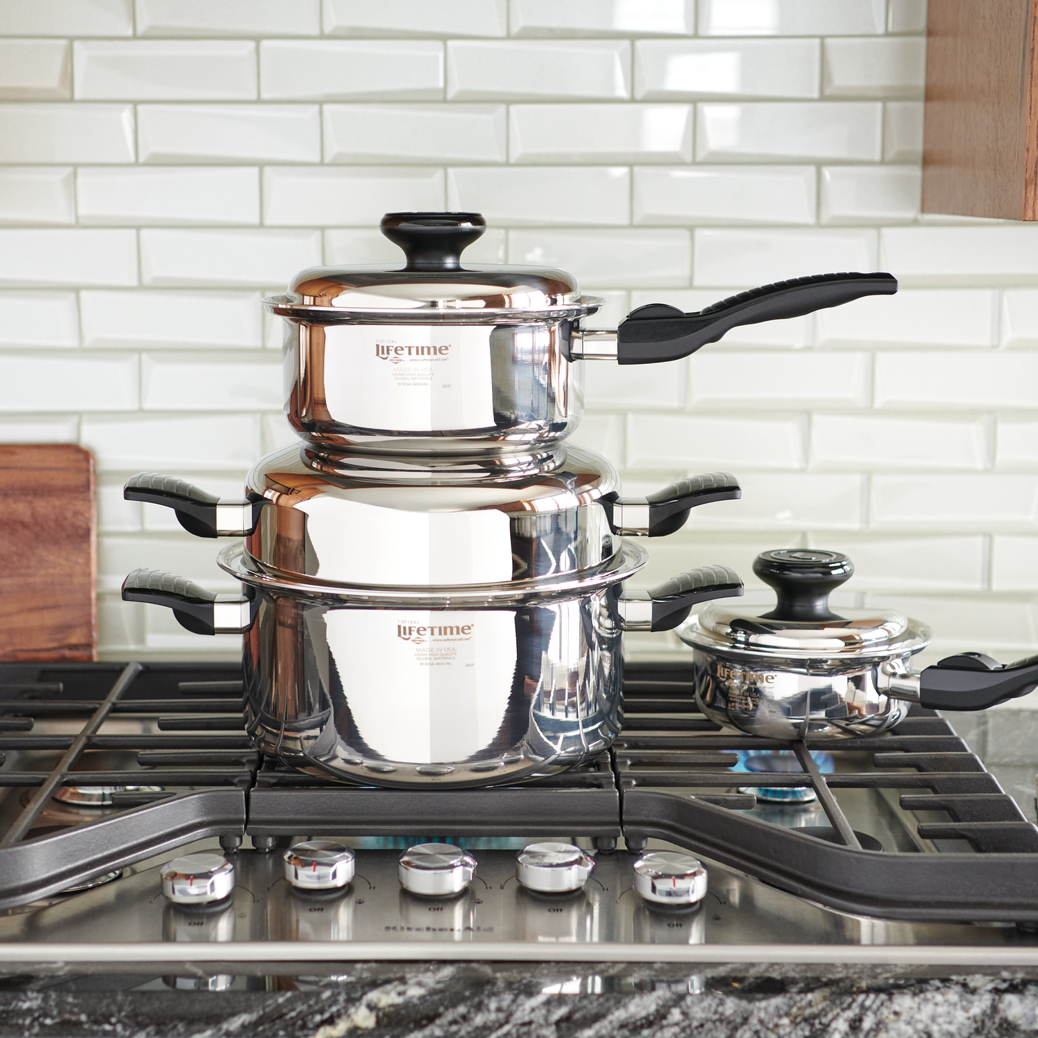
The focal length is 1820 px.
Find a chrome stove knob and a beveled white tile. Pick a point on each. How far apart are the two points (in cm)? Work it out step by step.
Chrome stove knob: pixel (670, 878), depth: about 106.9 cm
Beveled white tile: pixel (726, 68), depth: about 145.2 cm
Gap across the image: about 57.5 cm
Depth gap = 145.2 - 106.9 = 38.3 cm
Straight-line distance = sqrt(gap across the image^2 + depth gap^2) = sqrt(57.5^2 + 38.3^2) = 69.1 cm
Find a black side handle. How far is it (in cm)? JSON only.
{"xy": [735, 311], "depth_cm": 116.5}
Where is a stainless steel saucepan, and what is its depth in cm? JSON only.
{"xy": [481, 342], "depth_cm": 113.6}
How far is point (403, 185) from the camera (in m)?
1.47
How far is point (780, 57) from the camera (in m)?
1.45
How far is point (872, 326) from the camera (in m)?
1.50
